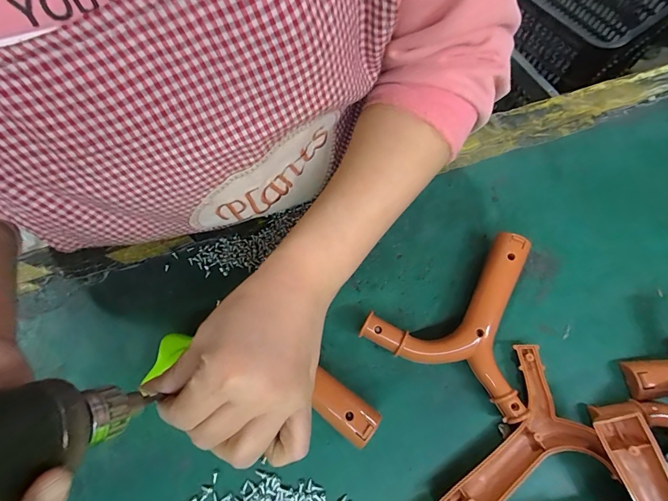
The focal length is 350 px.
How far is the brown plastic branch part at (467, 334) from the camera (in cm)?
29.7
